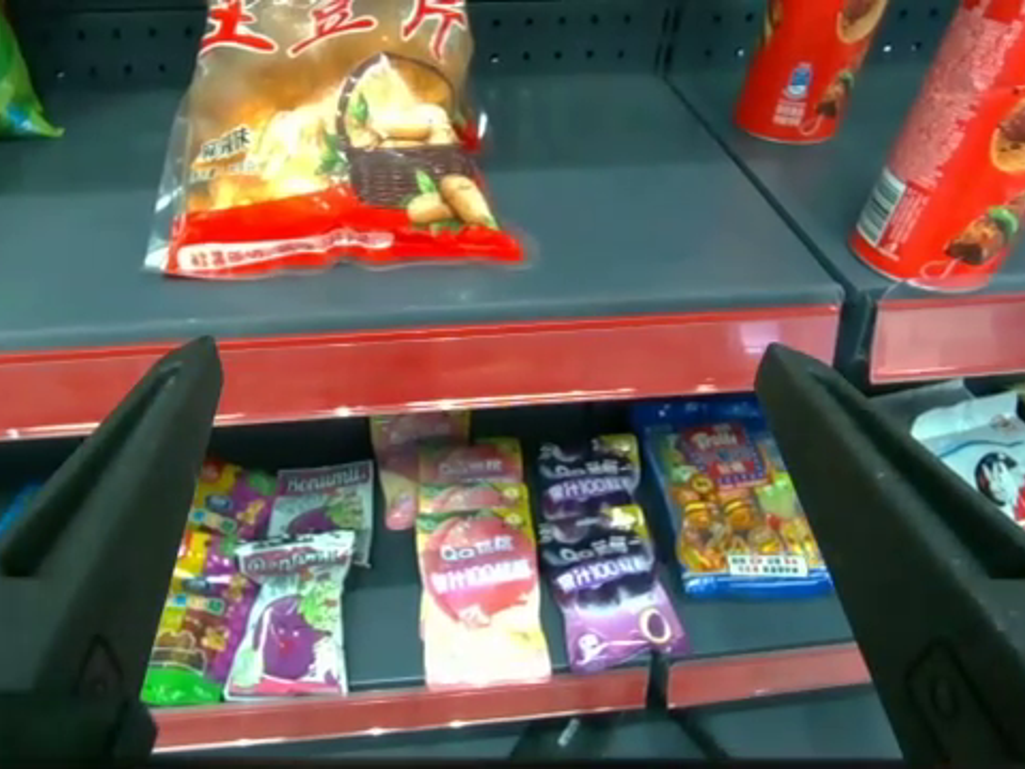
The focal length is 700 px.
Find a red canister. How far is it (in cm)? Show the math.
Position in the image: (806, 43)
Opposite edges: (758, 49), (854, 79)
Apparent size = sqrt((854 - 758)^2 + (79 - 49)^2) = 101 px
Physical size ≈ 6.0 cm
Depth = focal length * physical size / apparent size = 700 * 6.0 / 101 = 41.6 cm
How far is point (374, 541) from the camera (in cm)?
70.5
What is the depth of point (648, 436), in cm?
75.6
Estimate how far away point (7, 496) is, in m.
0.730
